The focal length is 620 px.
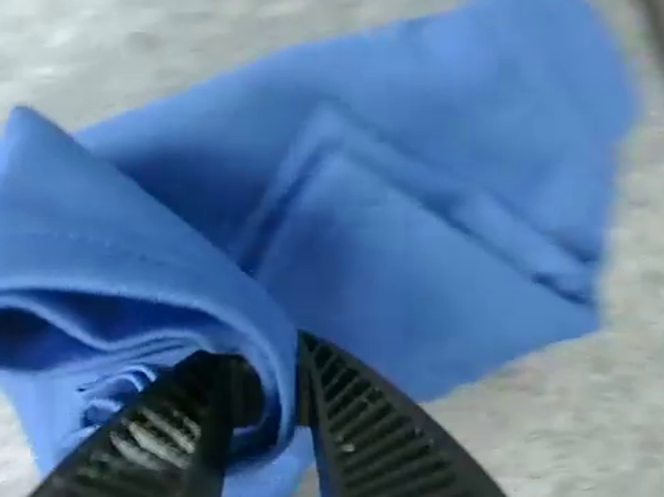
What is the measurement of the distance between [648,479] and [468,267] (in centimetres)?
12.0

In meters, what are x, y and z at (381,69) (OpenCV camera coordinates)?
(0.014, -0.051, 0.180)

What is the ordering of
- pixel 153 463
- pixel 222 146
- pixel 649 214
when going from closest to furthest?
pixel 153 463 < pixel 222 146 < pixel 649 214

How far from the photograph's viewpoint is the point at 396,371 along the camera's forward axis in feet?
0.656

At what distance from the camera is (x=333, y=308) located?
0.631ft

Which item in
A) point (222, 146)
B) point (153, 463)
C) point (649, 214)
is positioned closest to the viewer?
point (153, 463)

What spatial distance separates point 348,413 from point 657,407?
178 mm

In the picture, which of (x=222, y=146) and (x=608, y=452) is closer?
(x=222, y=146)

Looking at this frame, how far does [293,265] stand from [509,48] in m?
0.091

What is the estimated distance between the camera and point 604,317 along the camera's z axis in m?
0.221

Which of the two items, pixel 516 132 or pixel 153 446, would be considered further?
pixel 516 132

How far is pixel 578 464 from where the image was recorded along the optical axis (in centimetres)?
23.4

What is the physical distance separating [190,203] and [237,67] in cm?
4.2

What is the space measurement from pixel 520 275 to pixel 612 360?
5.9cm

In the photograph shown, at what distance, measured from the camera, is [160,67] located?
0.185 metres

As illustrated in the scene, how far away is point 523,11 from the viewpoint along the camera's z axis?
7.42 inches

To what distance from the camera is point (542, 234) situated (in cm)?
19.7

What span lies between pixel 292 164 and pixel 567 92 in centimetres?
8.7

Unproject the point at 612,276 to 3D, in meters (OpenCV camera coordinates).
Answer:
(0.094, 0.009, 0.217)

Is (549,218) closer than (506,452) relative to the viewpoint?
Yes

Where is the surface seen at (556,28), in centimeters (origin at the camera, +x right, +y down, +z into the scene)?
(6.7, -6.6, 19.1)

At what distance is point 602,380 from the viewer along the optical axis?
22.7 cm

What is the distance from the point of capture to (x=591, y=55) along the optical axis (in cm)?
19.4
